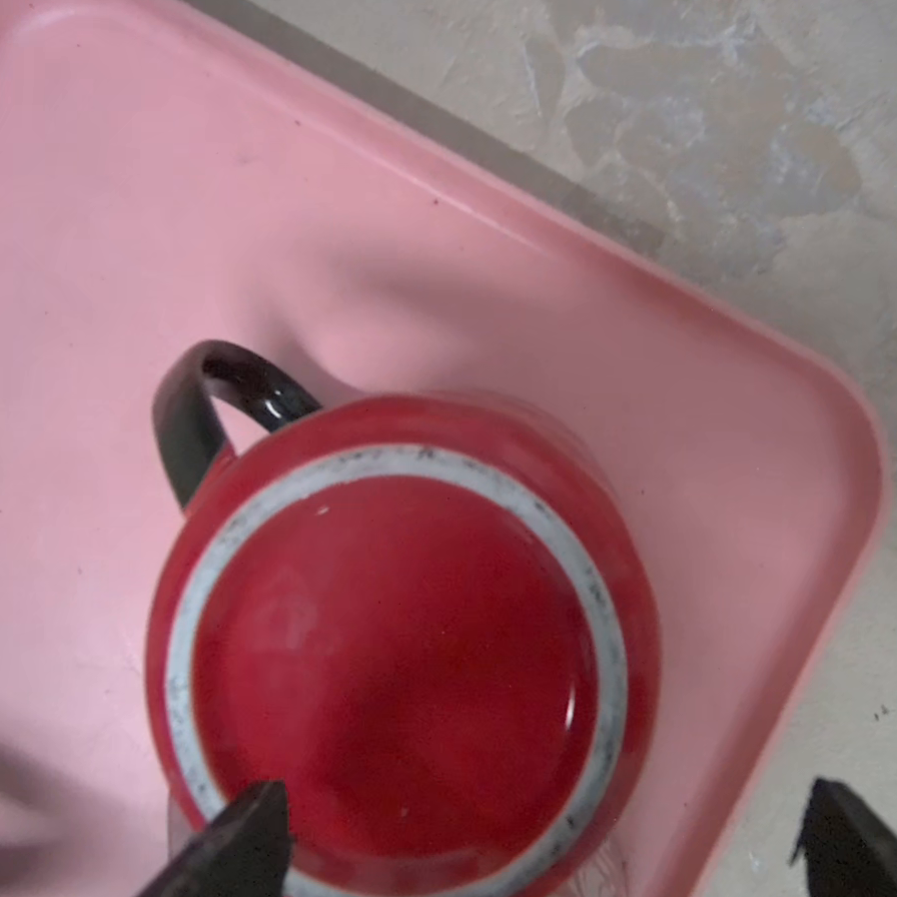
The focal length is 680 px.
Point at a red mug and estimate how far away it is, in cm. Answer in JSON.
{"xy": [400, 649], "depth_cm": 10.3}
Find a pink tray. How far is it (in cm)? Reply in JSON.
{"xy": [133, 194], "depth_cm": 18.3}
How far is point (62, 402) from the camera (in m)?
0.19
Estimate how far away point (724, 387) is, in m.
0.18
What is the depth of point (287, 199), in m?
0.18
